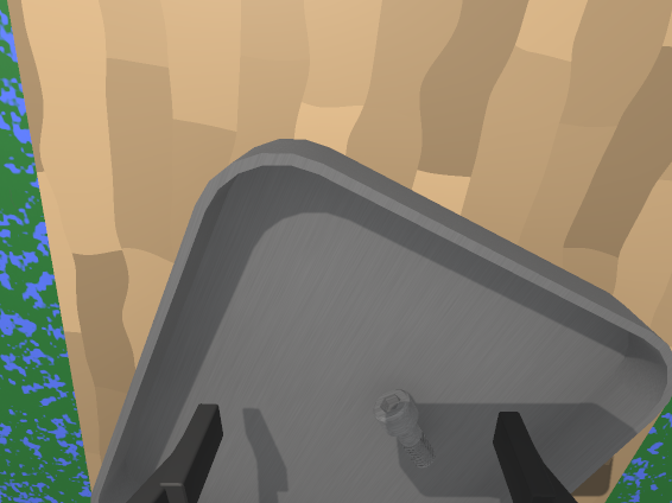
the depth at the tray near [355, 326]? Give it in mm. Digits only.
=> 153
Which is further into the scene, point [122, 494] or point [621, 306]?
=> point [122, 494]
distance from camera to point [499, 494]? Give it in mm. Digits only.
=> 182
How far away does point [21, 183] sit from the point where this was shot? Give it in mm. Digits only.
=> 143
Which of point [287, 409] and point [502, 69] is at the greater distance from the camera?
=> point [287, 409]
